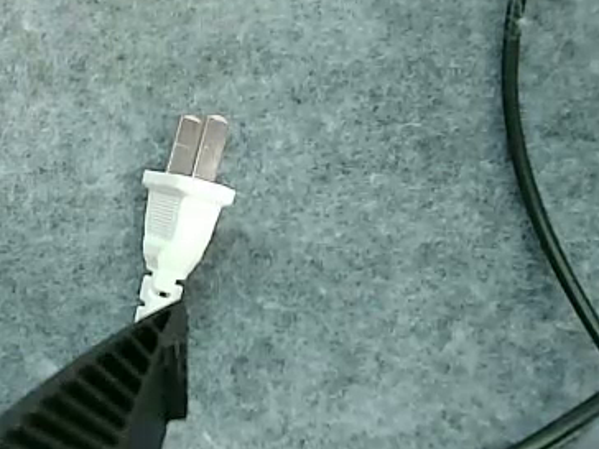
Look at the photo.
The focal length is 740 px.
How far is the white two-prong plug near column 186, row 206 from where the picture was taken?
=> approx. 16.4cm
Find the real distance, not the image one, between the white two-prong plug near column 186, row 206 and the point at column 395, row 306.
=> approx. 5.4cm
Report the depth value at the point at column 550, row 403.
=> approx. 17.2cm
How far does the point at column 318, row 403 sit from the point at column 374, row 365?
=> approx. 1.5cm
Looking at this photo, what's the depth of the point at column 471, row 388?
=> approx. 17.2cm
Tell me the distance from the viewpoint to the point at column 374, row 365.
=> approx. 17.3cm
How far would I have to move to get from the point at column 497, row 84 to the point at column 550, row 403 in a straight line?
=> approx. 7.5cm
